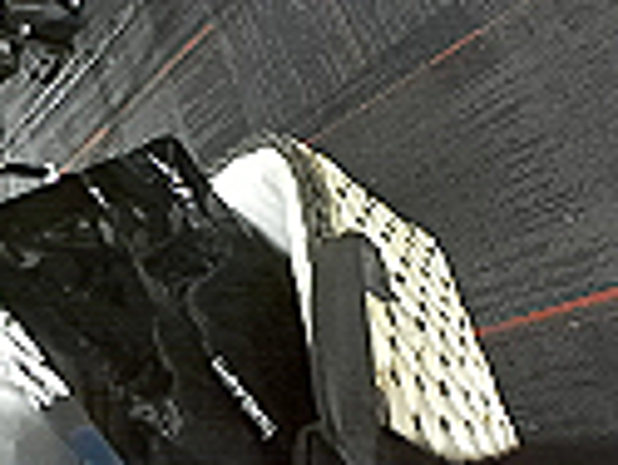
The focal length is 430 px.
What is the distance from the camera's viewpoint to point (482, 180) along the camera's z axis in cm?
53.1

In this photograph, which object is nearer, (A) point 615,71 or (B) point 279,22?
(A) point 615,71

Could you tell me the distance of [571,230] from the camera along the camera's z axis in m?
0.485

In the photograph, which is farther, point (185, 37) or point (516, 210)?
point (185, 37)

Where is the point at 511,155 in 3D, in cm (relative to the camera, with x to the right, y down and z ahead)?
(23.1, -8.8, 51.5)

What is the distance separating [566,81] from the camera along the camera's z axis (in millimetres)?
489

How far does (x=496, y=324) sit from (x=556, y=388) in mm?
86

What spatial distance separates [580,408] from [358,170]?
14.73 inches

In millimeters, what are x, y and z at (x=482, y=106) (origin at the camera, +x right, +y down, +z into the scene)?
(205, -150, 532)

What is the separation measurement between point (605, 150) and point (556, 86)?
0.285 feet

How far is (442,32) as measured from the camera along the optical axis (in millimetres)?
557

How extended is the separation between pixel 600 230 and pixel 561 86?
0.160 metres

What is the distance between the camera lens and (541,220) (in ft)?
1.638

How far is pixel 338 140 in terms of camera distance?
0.630m

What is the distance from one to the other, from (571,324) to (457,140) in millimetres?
241

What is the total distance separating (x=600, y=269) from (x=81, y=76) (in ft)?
3.459

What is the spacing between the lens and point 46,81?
3.449ft

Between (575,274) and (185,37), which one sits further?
(185,37)

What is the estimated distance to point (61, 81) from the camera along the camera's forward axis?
3.335ft

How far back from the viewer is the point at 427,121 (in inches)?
22.27

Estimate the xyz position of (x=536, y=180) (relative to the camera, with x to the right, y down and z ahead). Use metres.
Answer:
(0.252, -0.058, 0.502)
